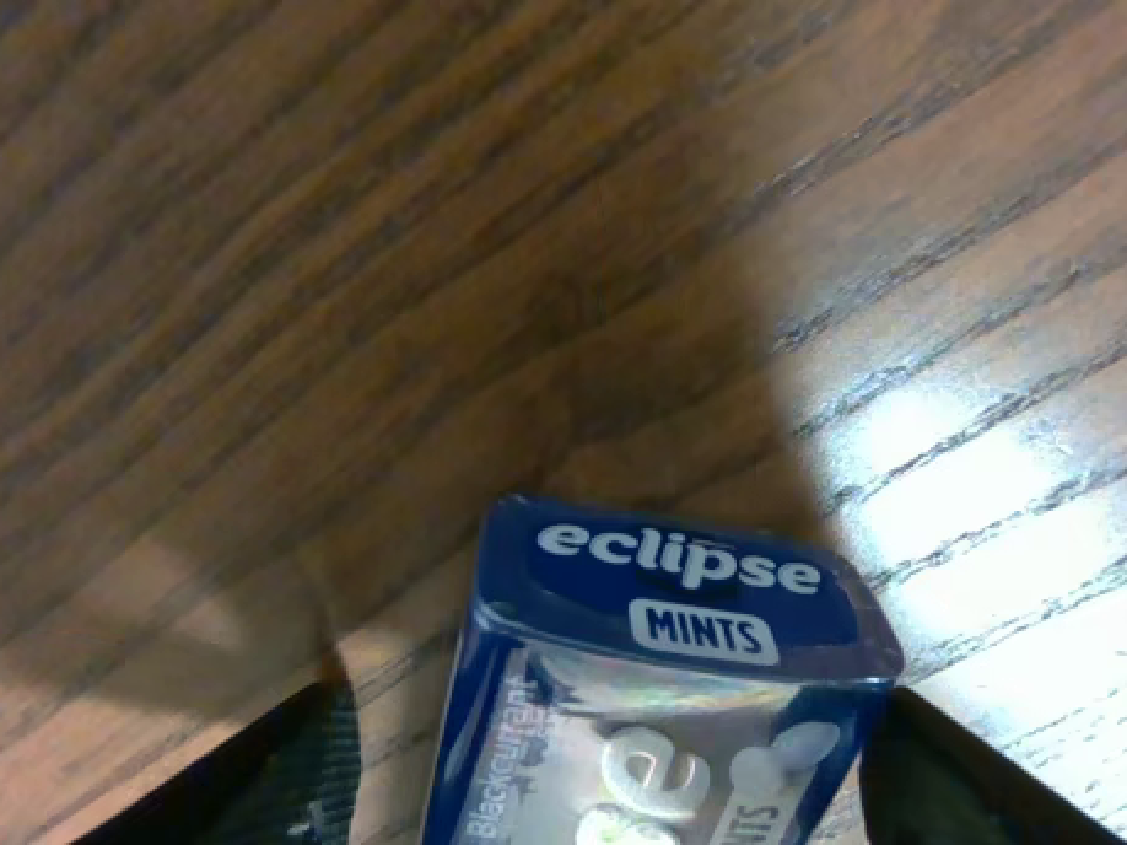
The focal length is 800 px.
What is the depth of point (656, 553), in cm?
7.7
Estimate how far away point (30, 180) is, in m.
0.07
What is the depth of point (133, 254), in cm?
7.2
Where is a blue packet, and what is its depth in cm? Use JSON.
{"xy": [681, 652], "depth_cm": 6.7}
